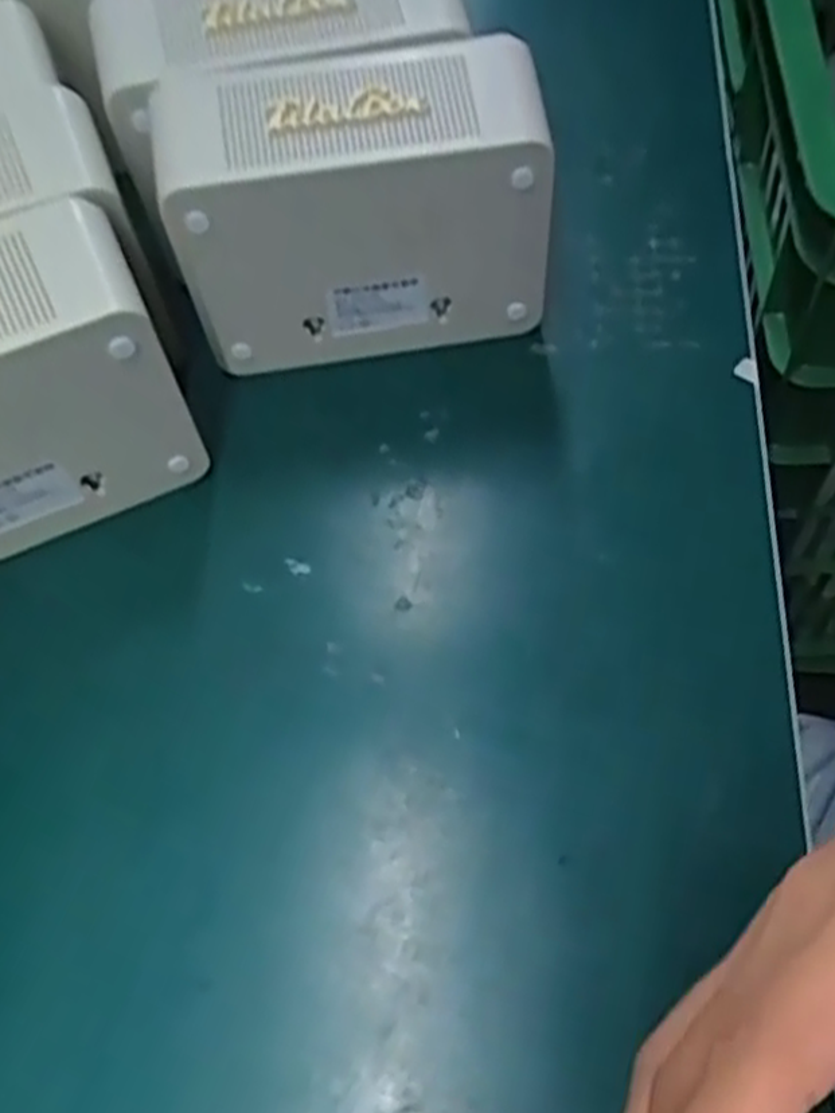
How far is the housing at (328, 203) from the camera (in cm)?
40.4
